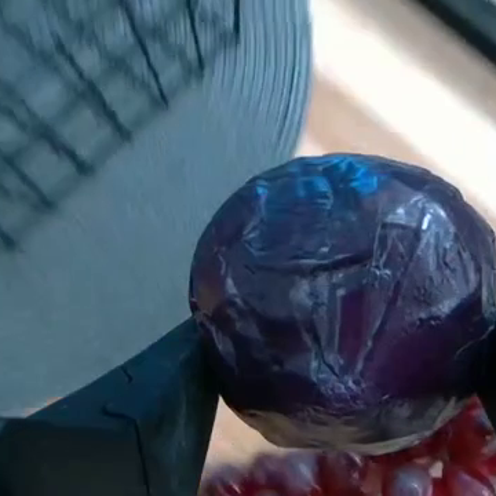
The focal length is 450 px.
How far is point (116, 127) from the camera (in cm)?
23.0
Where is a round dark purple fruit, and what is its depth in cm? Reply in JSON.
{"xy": [345, 295], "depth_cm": 7.6}
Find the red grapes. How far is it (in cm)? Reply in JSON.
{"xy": [400, 474], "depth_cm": 16.7}
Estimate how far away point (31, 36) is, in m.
0.238
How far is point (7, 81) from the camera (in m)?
0.233
